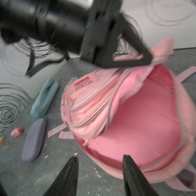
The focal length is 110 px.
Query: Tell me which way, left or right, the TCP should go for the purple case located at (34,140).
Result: left
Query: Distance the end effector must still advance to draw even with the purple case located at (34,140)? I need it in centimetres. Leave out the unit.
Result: 23.3
